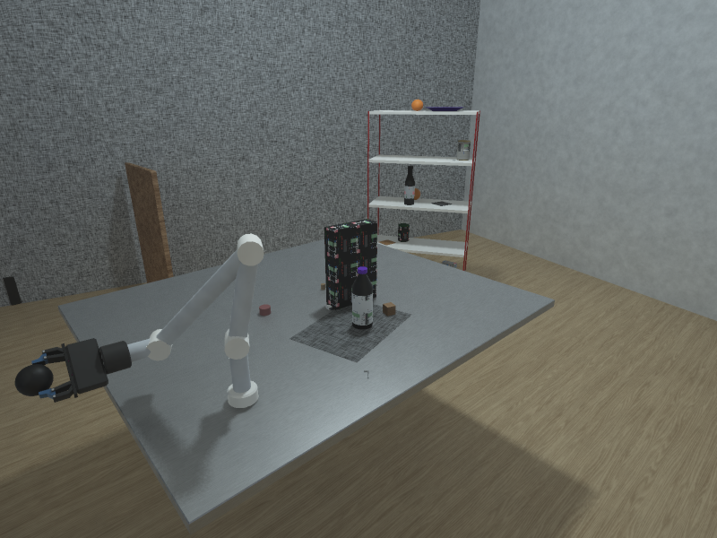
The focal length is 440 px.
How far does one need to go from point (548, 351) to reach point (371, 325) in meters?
1.71

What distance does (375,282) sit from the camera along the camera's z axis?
158.6 centimetres

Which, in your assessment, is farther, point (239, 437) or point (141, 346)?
point (141, 346)

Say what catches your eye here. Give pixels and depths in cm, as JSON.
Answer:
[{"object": "ball", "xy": [33, 379], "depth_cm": 88.5}, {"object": "box", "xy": [346, 258], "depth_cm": 147.4}, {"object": "bottle", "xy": [362, 300], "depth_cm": 134.6}]

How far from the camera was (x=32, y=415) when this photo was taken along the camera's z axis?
2128 millimetres

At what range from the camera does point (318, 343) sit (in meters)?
1.30

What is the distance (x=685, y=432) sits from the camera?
2009 millimetres

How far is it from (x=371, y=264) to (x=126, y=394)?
84.0cm

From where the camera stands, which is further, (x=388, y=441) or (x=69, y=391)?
(x=388, y=441)

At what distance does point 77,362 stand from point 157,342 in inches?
6.30

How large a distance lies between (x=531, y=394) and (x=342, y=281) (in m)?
1.37

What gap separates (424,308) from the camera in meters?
1.52

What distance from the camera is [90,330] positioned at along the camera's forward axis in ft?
4.54

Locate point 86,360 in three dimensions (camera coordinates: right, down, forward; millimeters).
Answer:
(-595, 199, 960)

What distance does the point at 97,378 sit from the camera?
947 millimetres

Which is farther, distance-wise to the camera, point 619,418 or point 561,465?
point 619,418

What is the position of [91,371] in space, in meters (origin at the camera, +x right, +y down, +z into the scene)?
(-0.577, 0.222, 0.951)

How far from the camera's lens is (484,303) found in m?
1.56
